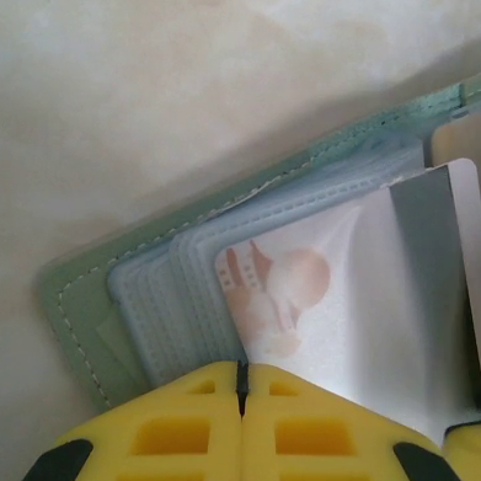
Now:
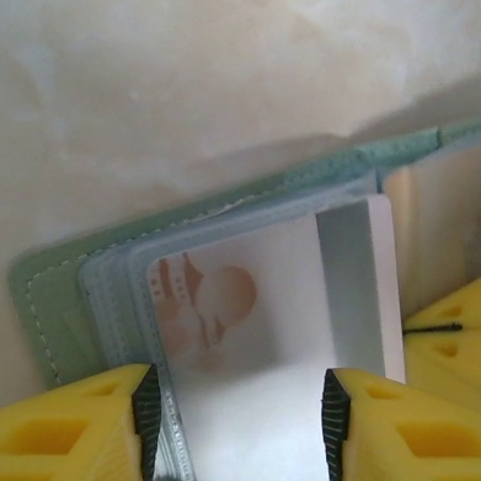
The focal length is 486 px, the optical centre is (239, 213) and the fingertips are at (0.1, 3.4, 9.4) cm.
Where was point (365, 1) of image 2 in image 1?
out of view
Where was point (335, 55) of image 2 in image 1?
[302, 59]
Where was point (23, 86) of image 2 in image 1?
out of view
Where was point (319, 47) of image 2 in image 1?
[283, 50]
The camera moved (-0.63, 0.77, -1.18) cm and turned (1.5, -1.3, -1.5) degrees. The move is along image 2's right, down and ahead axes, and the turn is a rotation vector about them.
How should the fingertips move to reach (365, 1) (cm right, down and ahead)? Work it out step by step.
Match in image 1: out of view, so can't triangulate
Depth by eye ≈ 11.4 cm
Right of the camera = (x − centre x) × depth ÷ focal length = (365 − 239) × 11.4 ÷ 486 = 3.0 cm
Down from the camera = (y − centre y) × depth ÷ focal length = (1 − 213) × 11.4 ÷ 486 = -5.0 cm
From the fingertips = (right, down, depth) − fingertips = (3.0, -5.0, 11.4) − (0.1, 3.4, 9.4) = (2.9, -8.4, 2.0) cm
Between the fingers? no
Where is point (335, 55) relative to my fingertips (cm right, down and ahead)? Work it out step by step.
Match in image 1: (302, 59)
Lens distortion: small
With the camera's turn undone = (302, 59) rotated by (-1.5, 1.3, 1.5) degrees = (317, 74)
Disparity in y = 74 − 55 = 19 px
Pixels from centre = 74 − 213 = -139 px
Depth = (focal length × move down − pixels from centre × move ahead) ÷ disparity = (486 × 0.77 − (-139) × (-1.18)) ÷ 19 = (374.22 − 164.02) ÷ 19 = 210.2 ÷ 19 = 11.1 cm
Right of the camera = (x − centre x) × depth ÷ focal length = (335 − 239) × 11.1 ÷ 486 = 2.2 cm
Down from the camera = (y − centre y) × depth ÷ focal length = (55 − 213) × 11.1 ÷ 486 = -3.6 cm
From the fingertips = (right, down, depth) − fingertips = (2.2, -3.6, 11.1) − (0.1, 3.4, 9.4) = (2.1, -7.0, 1.7) cm
Between the fingers? no
